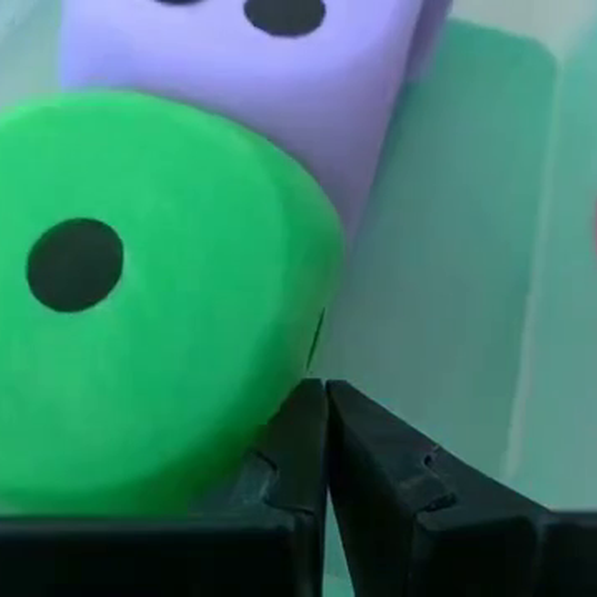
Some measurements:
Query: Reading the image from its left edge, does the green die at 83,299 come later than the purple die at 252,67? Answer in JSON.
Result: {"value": "no"}
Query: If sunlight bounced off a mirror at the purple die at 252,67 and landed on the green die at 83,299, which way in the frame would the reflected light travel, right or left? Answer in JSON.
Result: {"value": "left"}
